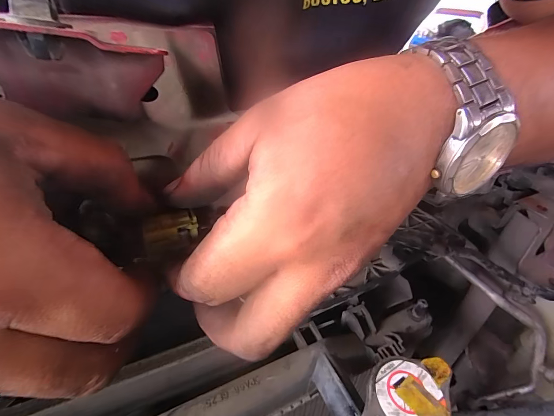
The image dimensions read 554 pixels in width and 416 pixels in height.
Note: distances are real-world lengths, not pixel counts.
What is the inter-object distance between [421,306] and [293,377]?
0.519 ft

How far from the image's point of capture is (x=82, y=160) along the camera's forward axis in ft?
0.35

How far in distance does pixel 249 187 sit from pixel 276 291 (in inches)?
1.58

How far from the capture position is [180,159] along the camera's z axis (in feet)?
0.51

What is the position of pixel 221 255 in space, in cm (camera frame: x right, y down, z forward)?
(-1.8, 1.5, 9.8)

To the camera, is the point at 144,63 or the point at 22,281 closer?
the point at 22,281

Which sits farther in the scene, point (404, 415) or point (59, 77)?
point (404, 415)

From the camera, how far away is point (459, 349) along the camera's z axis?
1.364 feet

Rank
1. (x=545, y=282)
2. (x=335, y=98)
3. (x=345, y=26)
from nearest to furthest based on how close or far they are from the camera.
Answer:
(x=335, y=98) → (x=345, y=26) → (x=545, y=282)

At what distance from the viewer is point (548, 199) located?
30.9 centimetres

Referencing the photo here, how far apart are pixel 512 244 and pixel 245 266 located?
35.6cm

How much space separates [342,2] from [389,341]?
0.29 metres

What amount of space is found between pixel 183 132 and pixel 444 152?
0.12 m

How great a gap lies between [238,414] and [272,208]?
0.702ft

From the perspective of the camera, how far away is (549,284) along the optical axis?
302 mm

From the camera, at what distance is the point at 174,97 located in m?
0.16

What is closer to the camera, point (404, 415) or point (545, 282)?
point (404, 415)

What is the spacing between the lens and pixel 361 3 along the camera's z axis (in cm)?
16.9

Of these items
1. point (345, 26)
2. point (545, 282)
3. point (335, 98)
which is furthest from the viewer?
point (545, 282)

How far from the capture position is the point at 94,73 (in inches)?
4.98

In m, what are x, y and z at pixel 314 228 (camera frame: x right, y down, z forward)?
(0.012, 0.006, 0.091)

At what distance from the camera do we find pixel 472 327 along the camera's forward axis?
392mm

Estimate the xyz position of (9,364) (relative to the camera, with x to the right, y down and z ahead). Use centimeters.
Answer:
(-7.2, 4.2, 8.5)
